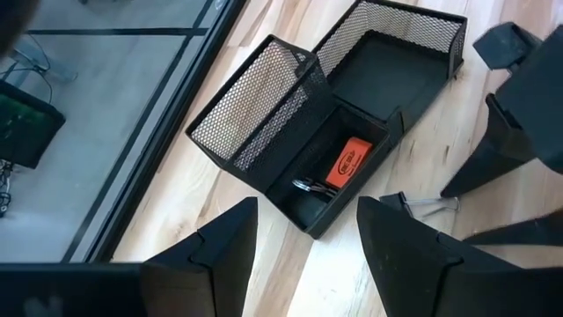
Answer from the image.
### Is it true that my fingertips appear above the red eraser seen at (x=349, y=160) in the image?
no

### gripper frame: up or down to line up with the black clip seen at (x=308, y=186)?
down

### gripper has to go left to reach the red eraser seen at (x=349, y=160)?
no

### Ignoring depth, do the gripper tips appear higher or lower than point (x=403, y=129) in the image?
lower

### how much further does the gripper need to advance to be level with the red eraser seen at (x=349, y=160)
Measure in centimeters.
14.4 cm

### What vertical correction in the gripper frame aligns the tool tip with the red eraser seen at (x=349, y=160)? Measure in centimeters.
3.1 cm down

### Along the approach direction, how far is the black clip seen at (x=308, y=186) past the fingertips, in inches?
5.6 in

